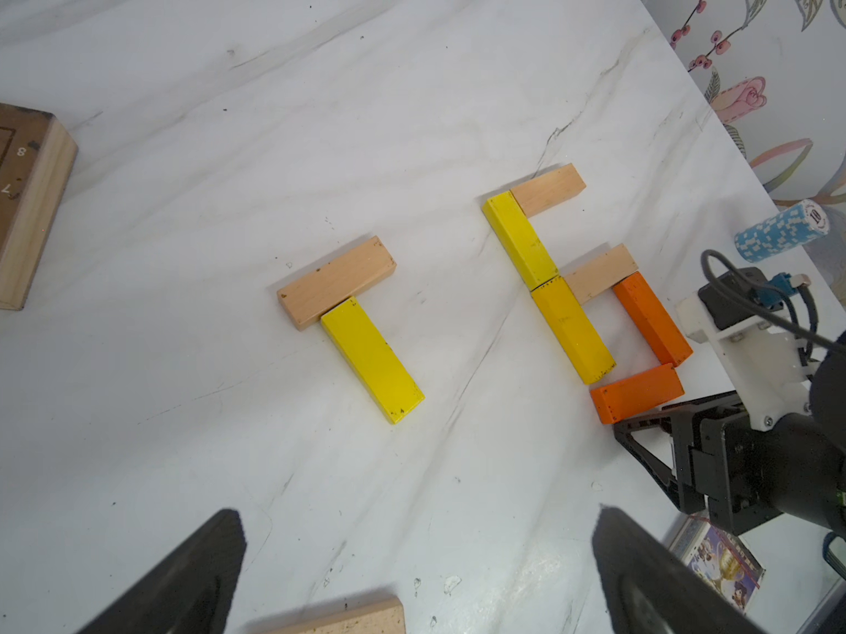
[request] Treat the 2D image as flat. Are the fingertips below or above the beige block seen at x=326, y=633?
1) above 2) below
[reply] 1) above
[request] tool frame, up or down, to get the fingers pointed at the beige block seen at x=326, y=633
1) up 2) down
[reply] 2) down
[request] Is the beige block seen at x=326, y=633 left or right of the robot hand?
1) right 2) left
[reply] 2) left
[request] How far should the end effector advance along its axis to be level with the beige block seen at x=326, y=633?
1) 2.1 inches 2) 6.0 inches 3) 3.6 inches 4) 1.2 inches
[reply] 1) 2.1 inches
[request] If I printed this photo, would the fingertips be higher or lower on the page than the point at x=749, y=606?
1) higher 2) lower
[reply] 1) higher
